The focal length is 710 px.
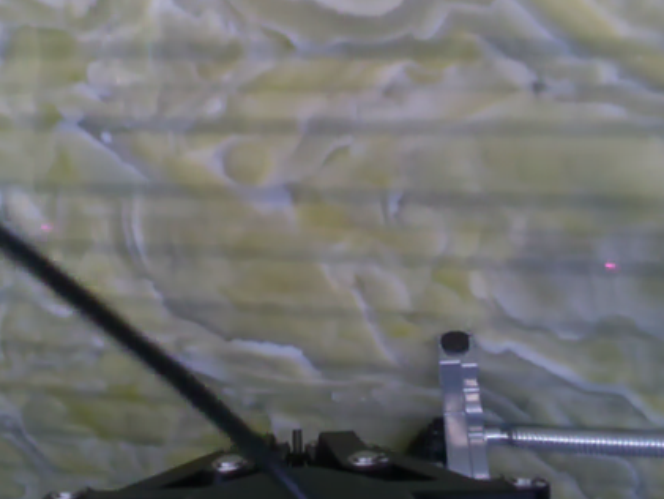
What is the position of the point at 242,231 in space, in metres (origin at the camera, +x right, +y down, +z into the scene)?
(-0.052, -0.010, 0.409)

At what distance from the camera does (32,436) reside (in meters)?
0.525

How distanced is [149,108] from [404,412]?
246 mm

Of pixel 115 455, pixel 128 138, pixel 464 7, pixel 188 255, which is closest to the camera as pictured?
pixel 464 7

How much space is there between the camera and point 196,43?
0.357 m

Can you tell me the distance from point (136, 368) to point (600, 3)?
0.349 metres

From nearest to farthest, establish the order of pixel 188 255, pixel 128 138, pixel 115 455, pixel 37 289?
1. pixel 128 138
2. pixel 188 255
3. pixel 37 289
4. pixel 115 455

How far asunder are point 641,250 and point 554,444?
5.27 inches

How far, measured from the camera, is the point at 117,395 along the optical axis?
0.491 meters

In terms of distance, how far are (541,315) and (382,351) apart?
96 mm

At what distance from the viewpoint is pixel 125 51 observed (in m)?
0.364

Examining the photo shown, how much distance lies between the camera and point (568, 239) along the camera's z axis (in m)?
0.384

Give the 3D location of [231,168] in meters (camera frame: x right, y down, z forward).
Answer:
(-0.056, -0.045, 0.390)

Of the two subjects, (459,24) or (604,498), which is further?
(604,498)

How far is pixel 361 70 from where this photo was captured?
353mm

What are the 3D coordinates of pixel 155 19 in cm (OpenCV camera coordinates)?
(-8.8, -11.4, 35.3)

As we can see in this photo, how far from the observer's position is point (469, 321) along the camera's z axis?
419 millimetres

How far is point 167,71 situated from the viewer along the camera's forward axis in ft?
1.203

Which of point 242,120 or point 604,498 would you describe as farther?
point 604,498

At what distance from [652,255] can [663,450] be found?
0.130 m

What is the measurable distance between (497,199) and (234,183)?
0.143 metres

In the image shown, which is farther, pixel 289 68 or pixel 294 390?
pixel 294 390

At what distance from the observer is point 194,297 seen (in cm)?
43.8
